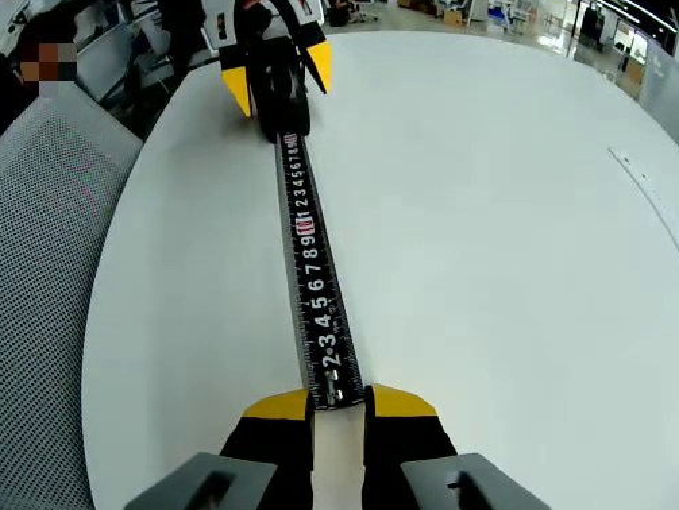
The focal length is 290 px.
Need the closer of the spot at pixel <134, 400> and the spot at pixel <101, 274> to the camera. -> The spot at pixel <134, 400>
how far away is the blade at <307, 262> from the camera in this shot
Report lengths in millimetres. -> 156 mm
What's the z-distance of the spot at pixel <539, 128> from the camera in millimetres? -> 224 mm
